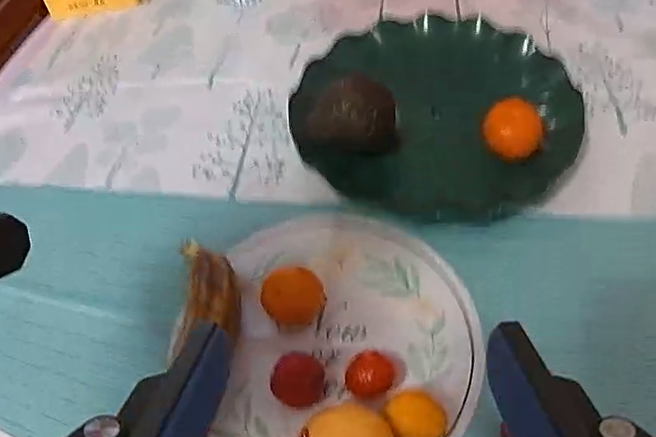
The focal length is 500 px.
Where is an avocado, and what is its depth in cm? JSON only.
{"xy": [352, 115], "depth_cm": 35.7}
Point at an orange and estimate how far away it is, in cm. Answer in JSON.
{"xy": [512, 127], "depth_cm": 35.3}
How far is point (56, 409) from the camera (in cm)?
29.0
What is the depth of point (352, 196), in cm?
34.7
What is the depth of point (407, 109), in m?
0.416
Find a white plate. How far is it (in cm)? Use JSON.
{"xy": [421, 283], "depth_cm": 32.7}
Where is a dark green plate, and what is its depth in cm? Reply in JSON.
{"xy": [438, 61], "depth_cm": 44.5}
